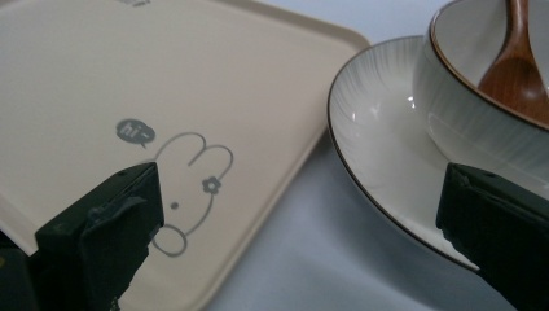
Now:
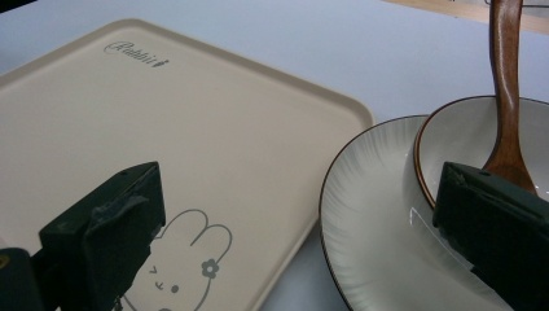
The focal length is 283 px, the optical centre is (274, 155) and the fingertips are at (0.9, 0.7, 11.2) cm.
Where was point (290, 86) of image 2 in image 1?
[280, 21]
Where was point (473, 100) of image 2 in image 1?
out of view
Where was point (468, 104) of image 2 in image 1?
[473, 1]
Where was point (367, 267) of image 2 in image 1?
[379, 173]
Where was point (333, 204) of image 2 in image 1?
[341, 118]
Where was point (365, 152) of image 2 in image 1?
[367, 71]
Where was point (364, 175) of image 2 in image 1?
[367, 95]
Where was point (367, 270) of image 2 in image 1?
[379, 175]
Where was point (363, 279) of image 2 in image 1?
[376, 182]
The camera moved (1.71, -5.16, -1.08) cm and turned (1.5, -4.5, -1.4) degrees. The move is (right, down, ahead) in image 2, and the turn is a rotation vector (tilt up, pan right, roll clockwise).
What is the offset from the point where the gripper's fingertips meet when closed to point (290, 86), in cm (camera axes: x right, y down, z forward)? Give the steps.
In image 1: (280, 21)
Lens distortion: small
Corrected for the turn = (280, 21) rotated by (-1.5, 4.5, 1.4) degrees = (305, 30)
Parallax in y = 30 - 86 = -56 px
Pixels from centre = 30 - 155 = -125 px
Depth = (focal length * move down - pixels from centre * move ahead) / parallax = (283 * (-5.16) - (-125) * (-1.08)) / (-56) = (-1460.28 - 135) / (-56) = -1595.28 / (-56) = 28.5 cm
Right of the camera = (x - centre x) * depth / focal length = (290 - 274) * 28.5 / 283 = 1.6 cm
Down from the camera = (y - centre y) * depth / focal length = (86 - 155) * 28.5 / 283 = -6.9 cm
Offset = (right, down, depth) - fingertips = (1.6, -6.9, 28.5) - (0.9, 0.7, 11.2) = (0.7, -7.6, 17.3) cm
Between the fingers? no
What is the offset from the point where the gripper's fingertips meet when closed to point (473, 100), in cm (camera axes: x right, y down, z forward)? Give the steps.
In image 1: out of view, so can't triangulate
Depth: about 16.3 cm
Right of the camera = (x - centre x) * depth / focal length = (473 - 274) * 16.3 / 283 = 11.5 cm
Down from the camera = (y - centre y) * depth / focal length = (100 - 155) * 16.3 / 283 = -3.2 cm
Offset = (right, down, depth) - fingertips = (11.5, -3.2, 16.3) - (0.9, 0.7, 11.2) = (10.6, -3.9, 5.1) cm
Between the fingers? no
